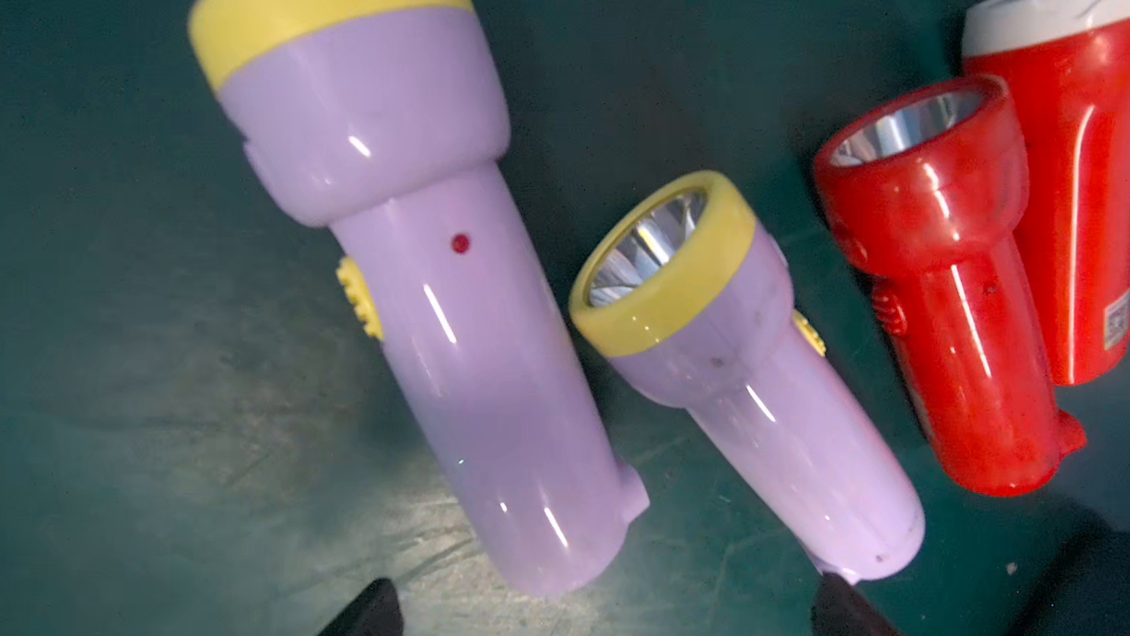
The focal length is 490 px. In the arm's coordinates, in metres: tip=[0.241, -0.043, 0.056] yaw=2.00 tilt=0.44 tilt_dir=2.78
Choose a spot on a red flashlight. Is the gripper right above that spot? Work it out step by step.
Red flashlight: pixel (919, 173)
Where the gripper would land: (588, 530)
Gap right in the image ≈ 0.075 m
Gap up in the image ≈ 0.071 m
Image right, in the arm's axes = (cos(yaw), sin(yaw)) = (cos(2.00), sin(2.00)) = (-0.416, 0.909)
Image up, in the arm's axes = (-sin(yaw), cos(yaw)) = (-0.909, -0.416)
Move = gap right × image right + gap up × image up = 0.075 × (-0.416, 0.909) + 0.071 × (-0.909, -0.416) = (-0.096, 0.039) m
New position = tip + move = (0.241, -0.043) + (-0.096, 0.039) = (0.145, -0.004) m
Length of the move = √((-0.096)² + 0.039²) = 0.104 m
Lined up (within 0.02 m)? 0.104 ≥ 0.02, so no
